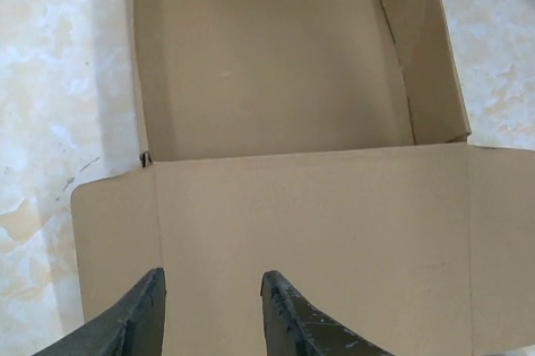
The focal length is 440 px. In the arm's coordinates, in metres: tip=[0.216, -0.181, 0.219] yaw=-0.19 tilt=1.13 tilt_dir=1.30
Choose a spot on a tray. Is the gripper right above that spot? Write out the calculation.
Tray: pixel (267, 67)
Spot straight below the gripper: (180, 312)
Offset right in the picture ~ 0.076 m
Offset up in the picture ~ 0.220 m
Picture right, in the arm's axes = (cos(yaw), sin(yaw)) = (cos(-0.19), sin(-0.19)) = (0.982, -0.189)
Picture up, in the arm's axes = (-sin(yaw), cos(yaw)) = (0.189, 0.982)
Move = offset right * picture right + offset up * picture up = 0.076 * (0.982, -0.189) + 0.220 * (0.189, 0.982) = (0.116, 0.202) m
Goal = tip + move = (0.216, -0.181) + (0.116, 0.202) = (0.332, 0.021) m
Distance to move = sqrt(0.116**2 + 0.202**2) = 0.233 m
Lined up (within 0.02 m)? 0.233 >= 0.02, so no
